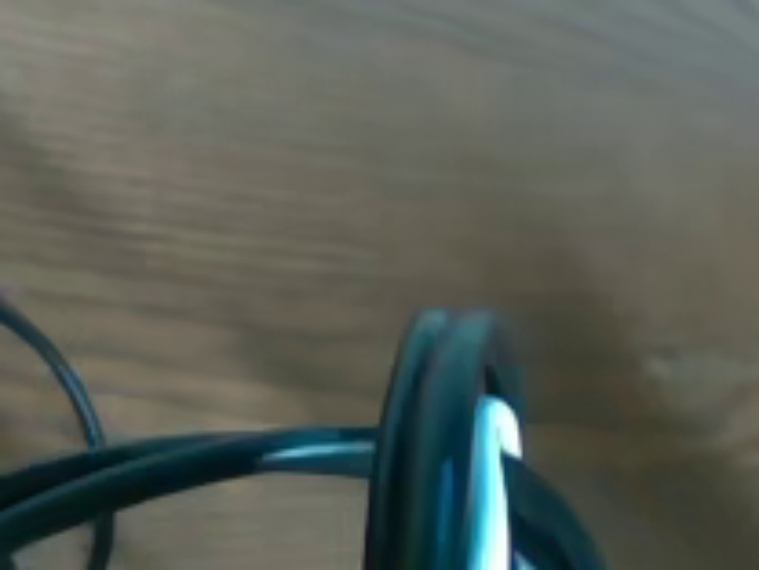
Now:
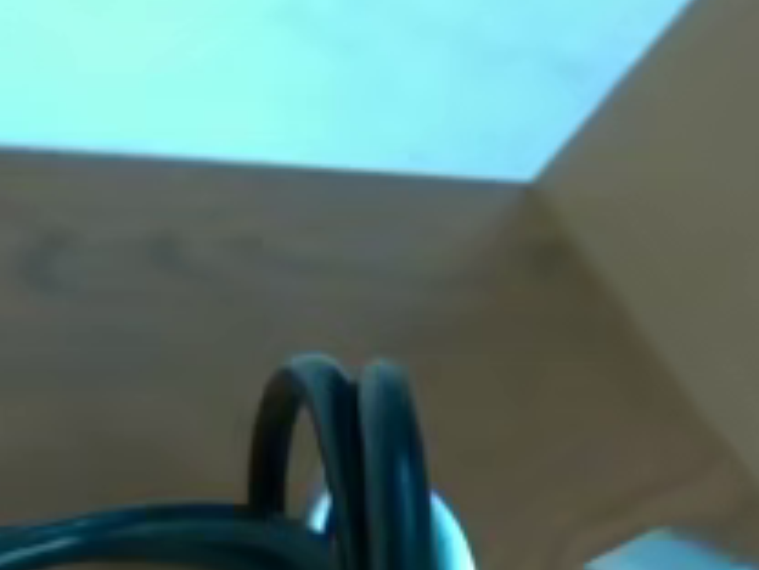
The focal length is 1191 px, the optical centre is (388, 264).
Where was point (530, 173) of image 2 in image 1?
out of view
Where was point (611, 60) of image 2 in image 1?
out of view
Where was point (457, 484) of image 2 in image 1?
out of view
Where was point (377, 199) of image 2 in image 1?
out of view
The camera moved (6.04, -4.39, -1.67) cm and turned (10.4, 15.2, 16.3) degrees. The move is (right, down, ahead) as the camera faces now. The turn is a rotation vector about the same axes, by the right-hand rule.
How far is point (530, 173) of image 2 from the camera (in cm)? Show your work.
Match in image 1: out of view, so can't triangulate
Estimated depth ≈ 106.7 cm
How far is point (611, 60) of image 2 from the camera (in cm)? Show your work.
Match in image 1: out of view, so can't triangulate
Estimated depth ≈ 98.0 cm
